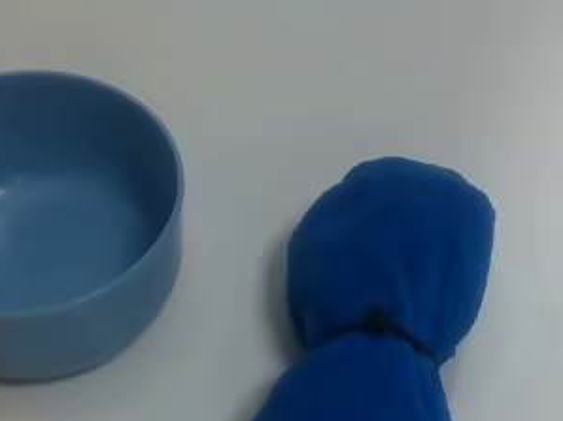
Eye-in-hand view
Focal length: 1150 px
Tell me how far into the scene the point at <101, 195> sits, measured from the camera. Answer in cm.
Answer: 47.7
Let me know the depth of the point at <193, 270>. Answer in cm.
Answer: 46.1
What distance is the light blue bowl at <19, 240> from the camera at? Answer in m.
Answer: 0.462
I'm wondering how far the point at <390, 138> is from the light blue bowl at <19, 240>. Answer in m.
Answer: 0.166
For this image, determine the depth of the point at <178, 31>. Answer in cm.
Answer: 55.2
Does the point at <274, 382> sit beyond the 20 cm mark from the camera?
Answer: Yes
